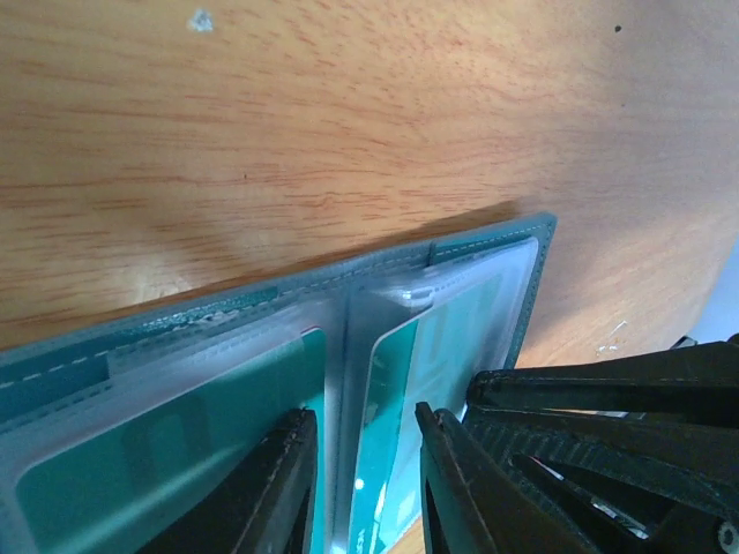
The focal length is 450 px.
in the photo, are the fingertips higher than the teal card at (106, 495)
yes
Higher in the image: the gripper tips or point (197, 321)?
point (197, 321)
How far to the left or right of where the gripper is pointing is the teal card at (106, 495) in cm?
left by 4 cm
